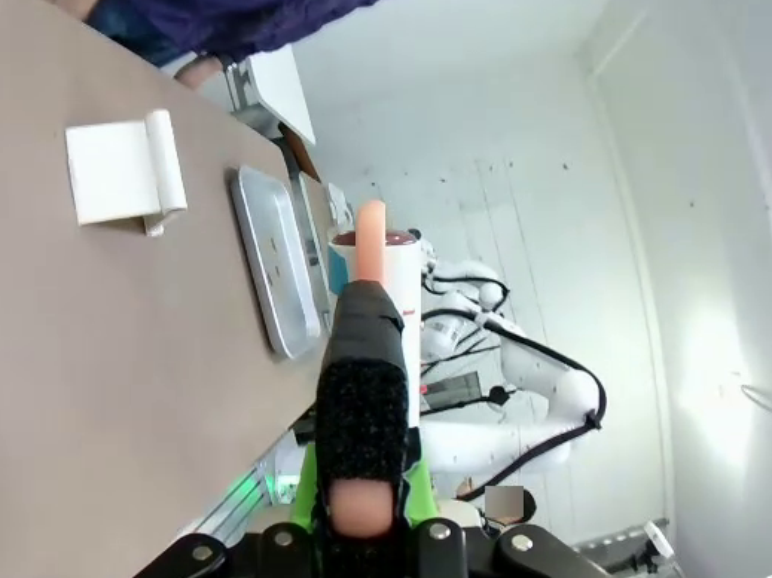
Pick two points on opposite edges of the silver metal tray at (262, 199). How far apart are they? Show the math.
Actual span ≈ 36.5 cm
Edge pixels: (254, 170), (300, 354)
Span in pixels = √((300 - 254)² + (354 - 170)²) = 190 px
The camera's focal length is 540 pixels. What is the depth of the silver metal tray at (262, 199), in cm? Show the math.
Distance = focal length · actual span / span in pixels = 540 · 36.5 / 190 = 103.7 cm
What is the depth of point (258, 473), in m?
1.08
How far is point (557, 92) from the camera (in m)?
3.49
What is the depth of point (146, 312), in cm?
57.7
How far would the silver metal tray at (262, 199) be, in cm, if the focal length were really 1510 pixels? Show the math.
Distance = focal length · actual span / span in pixels = 1510 · 36.5 / 190 = 290.1 cm
